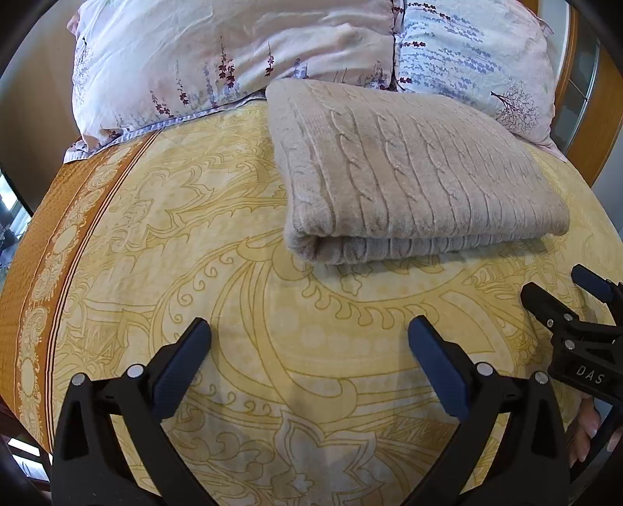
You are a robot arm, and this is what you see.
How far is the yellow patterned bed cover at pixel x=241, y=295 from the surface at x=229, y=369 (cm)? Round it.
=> About 4 centimeters.
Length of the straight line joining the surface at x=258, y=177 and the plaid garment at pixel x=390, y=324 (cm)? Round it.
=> I don't see a plaid garment.
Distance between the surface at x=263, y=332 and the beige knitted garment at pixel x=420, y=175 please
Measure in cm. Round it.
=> I get 12 centimeters.
